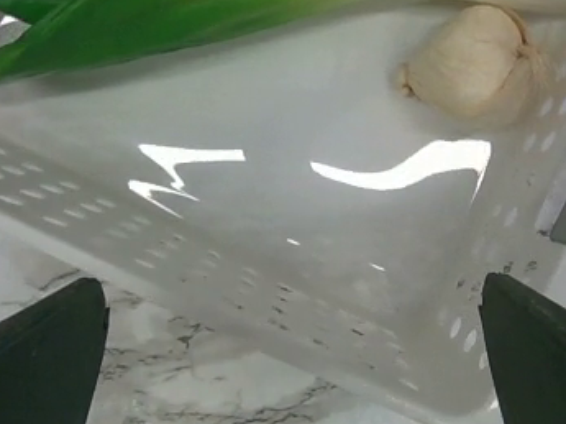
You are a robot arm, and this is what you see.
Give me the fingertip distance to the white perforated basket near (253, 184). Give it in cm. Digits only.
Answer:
12.0
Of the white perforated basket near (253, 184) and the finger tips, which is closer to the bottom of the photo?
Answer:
the finger tips
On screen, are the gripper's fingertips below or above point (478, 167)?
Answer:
below
